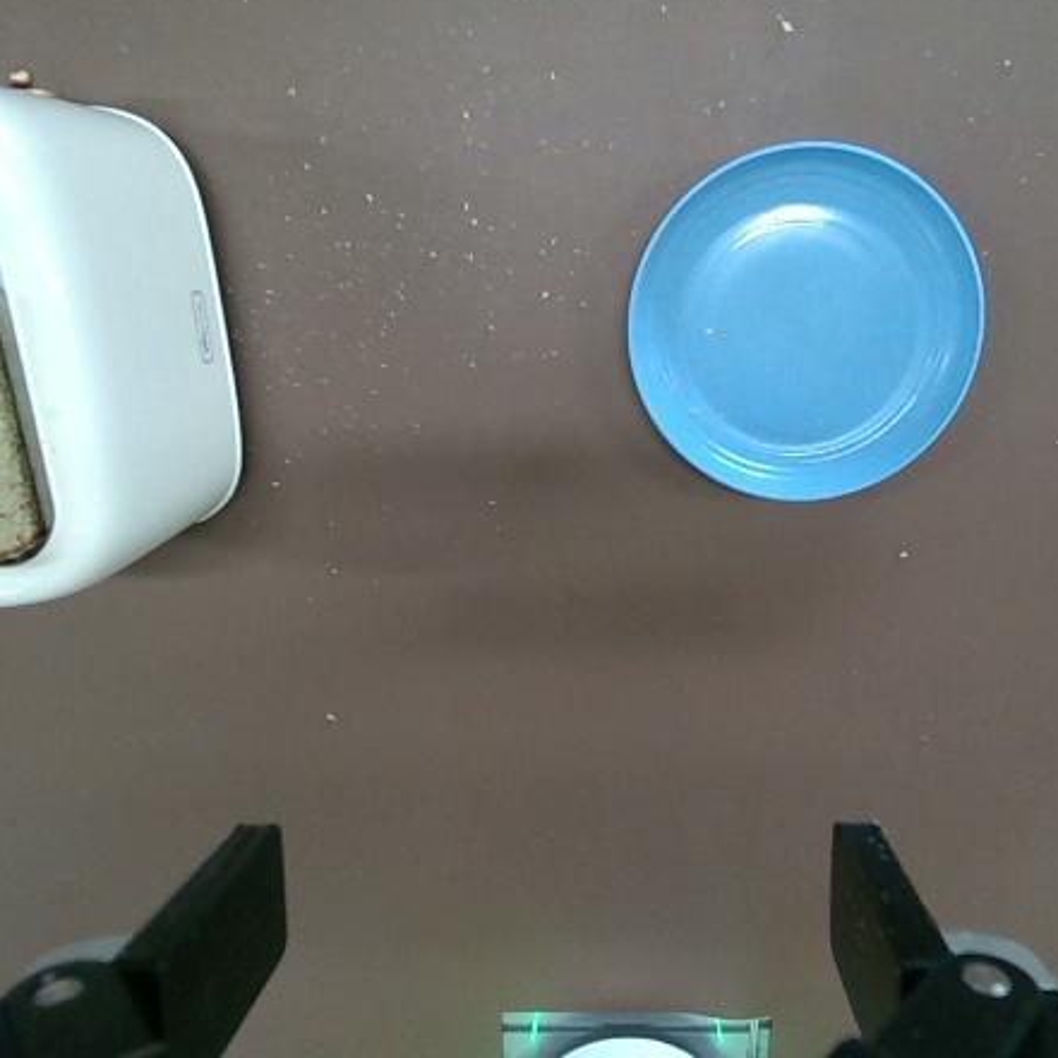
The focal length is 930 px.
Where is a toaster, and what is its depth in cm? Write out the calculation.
Pixel: (61, 200)
Edges: (25, 90), (61, 595)
Size in the image = sqrt((61 - 25)^2 + (595 - 90)^2) = 506 px
Actual size ≈ 21.6 cm
Distance from the camera = focal length * actual size / size in the image = 930 * 21.6 / 506 = 39.7 cm
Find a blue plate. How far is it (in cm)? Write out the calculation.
Pixel: (807, 315)
Edges: (806, 142), (806, 500)
Size in the image = 500 - 142 = 358 px
Actual size ≈ 19.6 cm
Distance from the camera = focal length * actual size / size in the image = 930 * 19.6 / 358 = 50.9 cm
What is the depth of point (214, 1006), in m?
0.124
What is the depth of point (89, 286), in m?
0.390
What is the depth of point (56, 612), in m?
0.579
